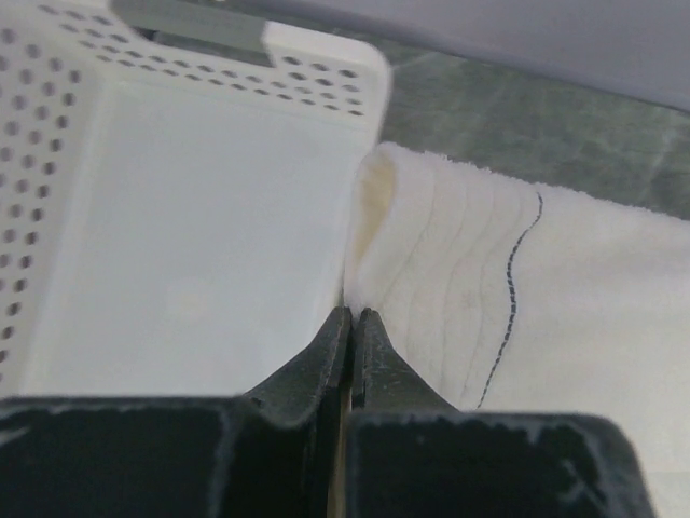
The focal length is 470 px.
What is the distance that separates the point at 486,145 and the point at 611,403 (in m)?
0.170

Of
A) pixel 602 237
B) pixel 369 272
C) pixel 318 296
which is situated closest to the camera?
pixel 369 272

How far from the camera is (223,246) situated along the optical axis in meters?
0.310

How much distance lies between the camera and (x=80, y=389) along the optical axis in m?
0.318

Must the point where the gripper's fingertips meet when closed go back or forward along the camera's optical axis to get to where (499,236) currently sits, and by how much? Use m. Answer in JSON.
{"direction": "forward", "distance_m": 0.068}

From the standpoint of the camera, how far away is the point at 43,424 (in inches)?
1.35

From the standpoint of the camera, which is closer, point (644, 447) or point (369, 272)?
point (369, 272)

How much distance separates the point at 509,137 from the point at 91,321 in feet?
0.981

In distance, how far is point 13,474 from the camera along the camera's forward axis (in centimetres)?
3.2

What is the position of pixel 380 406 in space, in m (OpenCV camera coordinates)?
(0.006, 0.023, 0.073)

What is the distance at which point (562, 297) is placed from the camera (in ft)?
0.776

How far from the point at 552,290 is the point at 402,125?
0.141m

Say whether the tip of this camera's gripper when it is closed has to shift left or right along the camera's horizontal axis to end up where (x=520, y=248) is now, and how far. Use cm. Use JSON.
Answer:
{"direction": "right", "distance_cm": 8.4}

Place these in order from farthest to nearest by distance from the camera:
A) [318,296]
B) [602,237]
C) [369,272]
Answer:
[318,296]
[602,237]
[369,272]

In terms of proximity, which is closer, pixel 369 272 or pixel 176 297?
pixel 369 272

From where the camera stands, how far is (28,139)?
0.930ft

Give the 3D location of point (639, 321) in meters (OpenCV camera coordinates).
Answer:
(0.159, 0.033, 0.238)

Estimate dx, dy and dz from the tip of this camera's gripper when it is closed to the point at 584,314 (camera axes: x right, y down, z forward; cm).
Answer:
(12.3, 1.1, 8.8)

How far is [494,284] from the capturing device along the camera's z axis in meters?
0.227

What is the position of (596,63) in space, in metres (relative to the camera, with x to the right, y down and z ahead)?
(0.154, -0.120, 0.273)

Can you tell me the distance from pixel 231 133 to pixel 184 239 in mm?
76

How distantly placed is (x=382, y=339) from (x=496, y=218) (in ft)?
0.409

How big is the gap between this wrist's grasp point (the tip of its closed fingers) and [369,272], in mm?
14

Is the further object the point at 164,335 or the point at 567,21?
the point at 164,335

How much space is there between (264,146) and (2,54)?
0.142 m

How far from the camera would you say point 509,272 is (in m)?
0.230

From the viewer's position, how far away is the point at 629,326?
0.785 feet
